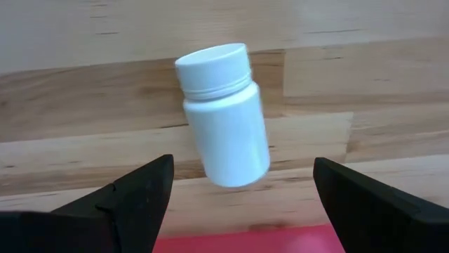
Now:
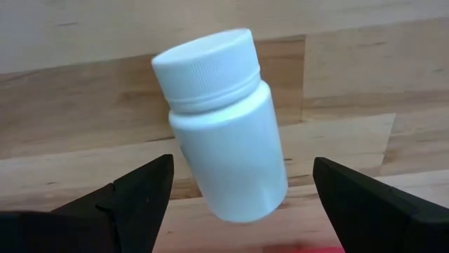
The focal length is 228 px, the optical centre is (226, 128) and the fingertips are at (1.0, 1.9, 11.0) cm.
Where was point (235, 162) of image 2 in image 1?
[231, 138]
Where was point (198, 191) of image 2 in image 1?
[197, 172]
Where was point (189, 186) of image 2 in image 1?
[190, 168]
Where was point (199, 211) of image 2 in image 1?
[198, 191]
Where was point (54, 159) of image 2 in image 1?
[80, 141]
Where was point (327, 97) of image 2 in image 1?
[301, 96]
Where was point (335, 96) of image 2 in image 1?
[307, 96]
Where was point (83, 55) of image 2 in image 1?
[116, 56]
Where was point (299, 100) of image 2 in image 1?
[280, 97]
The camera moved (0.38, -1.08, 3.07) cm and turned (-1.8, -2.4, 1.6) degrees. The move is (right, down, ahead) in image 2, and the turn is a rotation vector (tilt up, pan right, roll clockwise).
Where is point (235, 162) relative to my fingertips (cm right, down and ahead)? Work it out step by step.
In image 1: (231, 138)
Lens distortion: small
Without the rotation = (231, 138) rotated by (1.8, 2.4, -1.6) degrees = (241, 131)
Shift in y = 131 - 162 = -31 px
Pixels from centre = 131 - 128 = 3 px
Depth = (focal length × move down - pixels from centre × move ahead) / shift = (228 × (-1.08) - 3 × 3.07) / (-31) = (-246.24 - 9.21) / (-31) = -255.45 / (-31) = 8.2 cm
Right of the camera = (x - centre x) × depth / focal length = (235 - 226) × 8.2 / 228 = 0.3 cm
Down from the camera = (y - centre y) × depth / focal length = (162 - 128) × 8.2 / 228 = 1.2 cm
Offset = (right, down, depth) - fingertips = (0.3, 1.2, 8.2) - (1.0, 1.9, 11.0) = (-0.7, -0.7, -2.8) cm
Would the fingertips close on that exact spot? maybe
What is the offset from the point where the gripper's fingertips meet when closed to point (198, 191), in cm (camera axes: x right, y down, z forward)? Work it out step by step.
In image 1: (197, 172)
Lens distortion: small
Without the rotation = (197, 172) rotated by (1.8, 2.4, -1.6) degrees = (208, 165)
Shift in y = 165 - 191 = -26 px
Pixels from centre = 165 - 128 = 37 px
Depth = (focal length × move down - pixels from centre × move ahead) / shift = (228 × (-1.08) - 37 × 3.07) / (-26) = (-246.24 - 113.59) / (-26) = -359.83 / (-26) = 13.8 cm
Right of the camera = (x - centre x) × depth / focal length = (198 - 226) × 13.8 / 228 = -1.7 cm
Down from the camera = (y - centre y) × depth / focal length = (191 - 128) × 13.8 / 228 = 3.8 cm
Offset = (right, down, depth) - fingertips = (-1.7, 3.8, 13.8) - (1.0, 1.9, 11.0) = (-2.7, 1.9, 2.8) cm
Would the fingertips close on that exact spot? no
